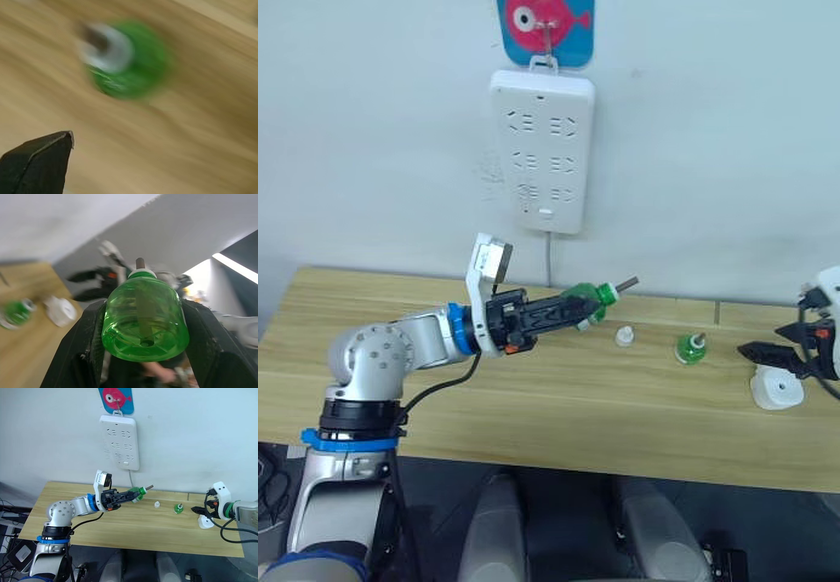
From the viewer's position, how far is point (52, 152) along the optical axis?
0.287 feet

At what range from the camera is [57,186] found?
0.09m

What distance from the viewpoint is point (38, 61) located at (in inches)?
10.36

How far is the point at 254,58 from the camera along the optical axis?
22.2 cm

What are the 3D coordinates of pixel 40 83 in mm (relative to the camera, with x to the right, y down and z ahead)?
(-64, -9, 258)

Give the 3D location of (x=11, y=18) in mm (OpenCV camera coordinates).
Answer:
(-90, -60, 278)

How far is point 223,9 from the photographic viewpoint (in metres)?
0.23

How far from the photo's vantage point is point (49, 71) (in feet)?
0.85

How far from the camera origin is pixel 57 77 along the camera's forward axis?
0.26 metres

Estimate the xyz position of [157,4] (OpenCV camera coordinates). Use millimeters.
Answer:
(21, -66, 248)

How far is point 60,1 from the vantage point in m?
0.27

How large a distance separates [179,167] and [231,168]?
1.27 inches

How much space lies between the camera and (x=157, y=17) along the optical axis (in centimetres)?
24.6
